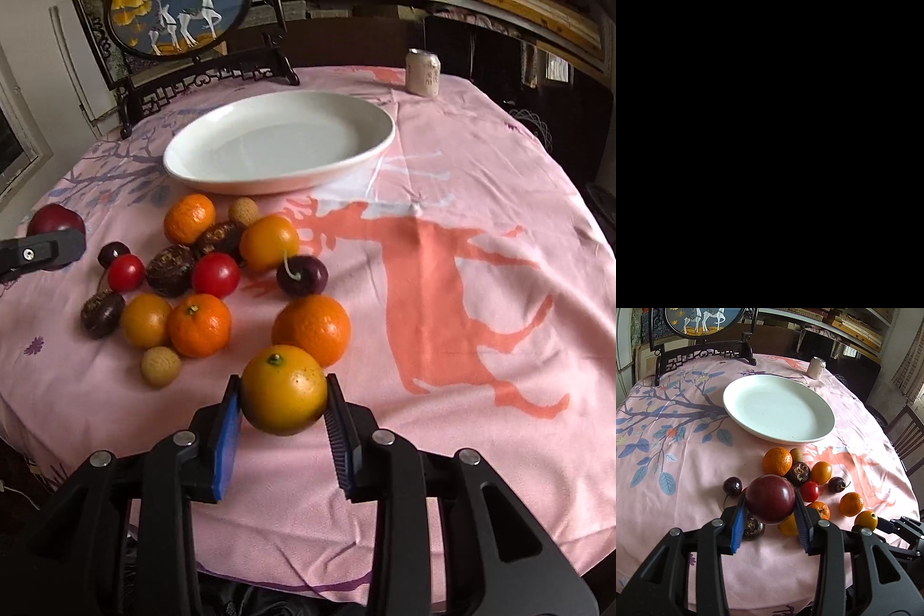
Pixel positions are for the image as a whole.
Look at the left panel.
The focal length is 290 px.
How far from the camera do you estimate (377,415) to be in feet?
0.453

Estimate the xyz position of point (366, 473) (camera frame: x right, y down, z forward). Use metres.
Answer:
(0.016, 0.044, 0.068)

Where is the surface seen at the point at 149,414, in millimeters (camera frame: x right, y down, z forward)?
(-92, 63, 146)

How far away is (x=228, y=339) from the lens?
172 millimetres

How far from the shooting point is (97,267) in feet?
0.740

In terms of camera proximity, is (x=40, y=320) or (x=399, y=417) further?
(x=40, y=320)

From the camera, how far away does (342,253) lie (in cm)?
20.3

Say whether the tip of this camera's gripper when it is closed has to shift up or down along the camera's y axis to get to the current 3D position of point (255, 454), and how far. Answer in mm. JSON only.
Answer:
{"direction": "down", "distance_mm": 34}

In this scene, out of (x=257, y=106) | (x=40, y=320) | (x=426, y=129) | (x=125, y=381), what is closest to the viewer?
(x=125, y=381)

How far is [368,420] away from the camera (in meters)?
0.086

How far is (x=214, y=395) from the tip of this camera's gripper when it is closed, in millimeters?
51

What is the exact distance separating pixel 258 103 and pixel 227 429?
0.420m

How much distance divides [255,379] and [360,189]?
203 millimetres

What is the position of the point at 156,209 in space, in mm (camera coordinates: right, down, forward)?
(-156, -103, 261)

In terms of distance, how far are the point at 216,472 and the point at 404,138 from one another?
0.359 meters

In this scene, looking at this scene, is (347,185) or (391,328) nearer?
(391,328)

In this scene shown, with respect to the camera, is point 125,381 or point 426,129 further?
point 426,129

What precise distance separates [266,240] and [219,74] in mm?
571

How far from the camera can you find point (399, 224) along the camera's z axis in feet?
0.694

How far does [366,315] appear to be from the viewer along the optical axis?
0.175 m

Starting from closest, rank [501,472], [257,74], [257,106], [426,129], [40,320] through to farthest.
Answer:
[501,472], [40,320], [426,129], [257,106], [257,74]

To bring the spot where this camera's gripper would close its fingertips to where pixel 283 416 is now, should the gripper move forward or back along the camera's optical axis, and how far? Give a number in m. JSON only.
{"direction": "back", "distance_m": 0.034}

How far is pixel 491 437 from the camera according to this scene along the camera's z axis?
121mm

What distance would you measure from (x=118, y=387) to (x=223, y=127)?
0.343m

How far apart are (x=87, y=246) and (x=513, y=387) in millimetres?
387

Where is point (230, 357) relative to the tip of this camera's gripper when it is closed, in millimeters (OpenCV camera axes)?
(-36, -8, 37)

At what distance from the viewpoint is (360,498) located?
0.065 meters
